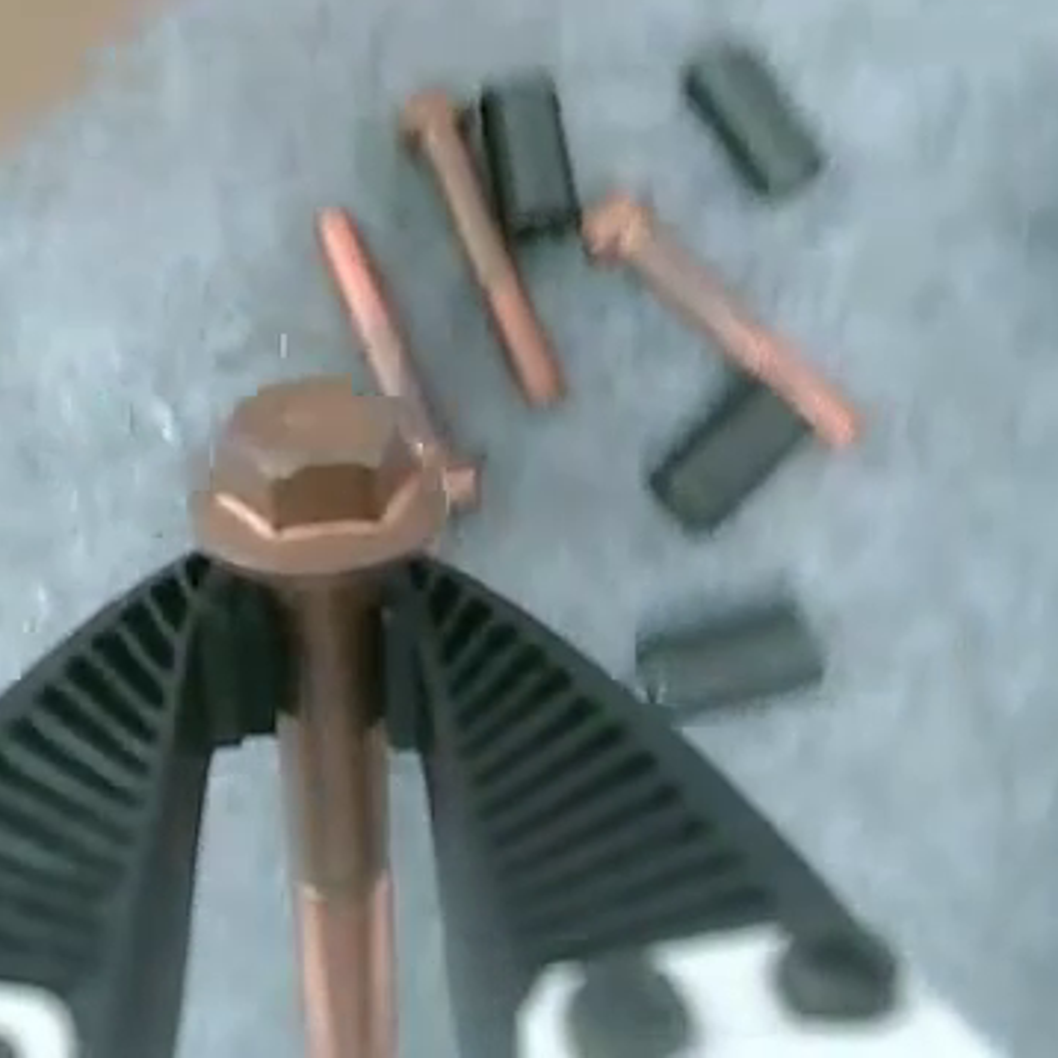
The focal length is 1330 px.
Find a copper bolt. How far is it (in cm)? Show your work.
Pixel: (625, 231)
Edge pixels: (594, 206), (840, 444)
Apparent span = √((840 − 594)² + (444 − 206)²) = 342 px
Actual span ≈ 7.4 cm
Depth = focal length × actual span ÷ apparent span = 1330 × 7.4 ÷ 342 = 28.8 cm
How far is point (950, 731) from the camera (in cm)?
27.7
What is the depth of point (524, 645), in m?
0.111
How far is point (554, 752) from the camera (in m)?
0.098
